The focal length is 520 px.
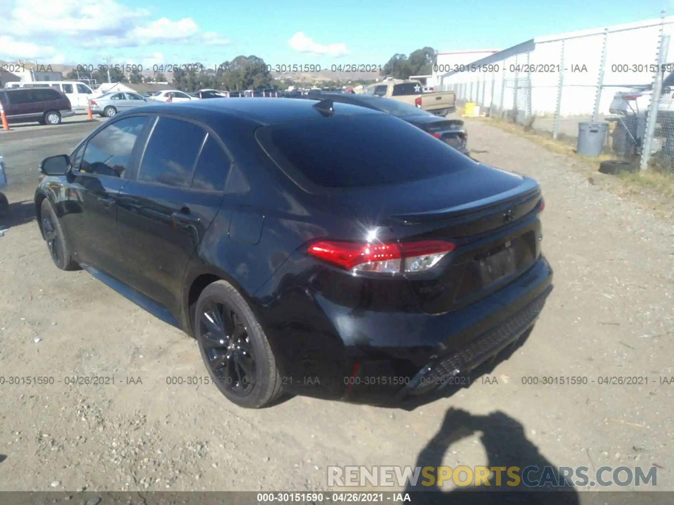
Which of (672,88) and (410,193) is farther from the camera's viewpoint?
(672,88)

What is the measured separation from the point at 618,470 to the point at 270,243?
2.11 metres

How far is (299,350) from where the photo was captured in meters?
2.63

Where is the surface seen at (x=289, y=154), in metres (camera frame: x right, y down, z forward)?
(-0.27, -0.55, 2.89)

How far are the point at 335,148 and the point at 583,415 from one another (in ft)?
7.03

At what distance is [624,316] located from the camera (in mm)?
4188

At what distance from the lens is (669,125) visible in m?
9.18

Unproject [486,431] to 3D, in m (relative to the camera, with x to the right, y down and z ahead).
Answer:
(0.84, 1.01, 2.94)

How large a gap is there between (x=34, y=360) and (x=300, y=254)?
8.08ft

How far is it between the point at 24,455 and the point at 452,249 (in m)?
2.53

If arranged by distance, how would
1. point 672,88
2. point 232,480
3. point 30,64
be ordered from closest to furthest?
point 232,480 → point 672,88 → point 30,64

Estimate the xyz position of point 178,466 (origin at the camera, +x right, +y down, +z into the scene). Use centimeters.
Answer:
(-83, 112, 272)

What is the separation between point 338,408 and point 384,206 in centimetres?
137

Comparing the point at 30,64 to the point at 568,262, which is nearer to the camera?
the point at 568,262

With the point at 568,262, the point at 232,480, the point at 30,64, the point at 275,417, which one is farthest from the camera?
the point at 30,64

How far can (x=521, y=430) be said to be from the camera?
2953mm

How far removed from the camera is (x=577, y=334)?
155 inches

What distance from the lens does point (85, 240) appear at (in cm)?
451

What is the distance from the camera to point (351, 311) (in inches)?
95.7

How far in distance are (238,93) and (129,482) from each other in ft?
113

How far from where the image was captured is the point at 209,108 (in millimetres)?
3426

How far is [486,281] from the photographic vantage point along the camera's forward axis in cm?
271

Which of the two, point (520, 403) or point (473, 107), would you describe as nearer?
point (520, 403)
